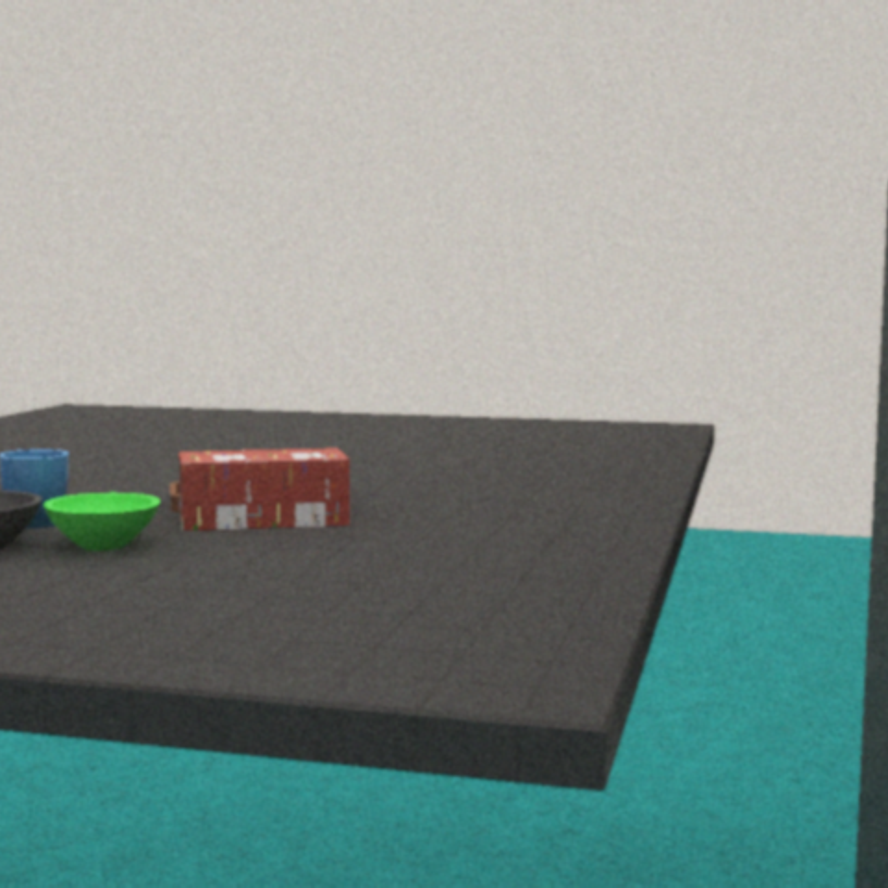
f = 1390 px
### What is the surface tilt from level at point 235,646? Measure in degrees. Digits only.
0

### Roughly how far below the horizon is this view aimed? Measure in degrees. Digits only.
7

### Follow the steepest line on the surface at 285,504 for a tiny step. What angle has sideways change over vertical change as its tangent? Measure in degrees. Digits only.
0

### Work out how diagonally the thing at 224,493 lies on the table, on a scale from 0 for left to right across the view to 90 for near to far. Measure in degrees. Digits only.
13

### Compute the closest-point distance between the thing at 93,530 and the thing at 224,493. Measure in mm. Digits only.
36

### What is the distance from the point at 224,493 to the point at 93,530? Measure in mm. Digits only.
127

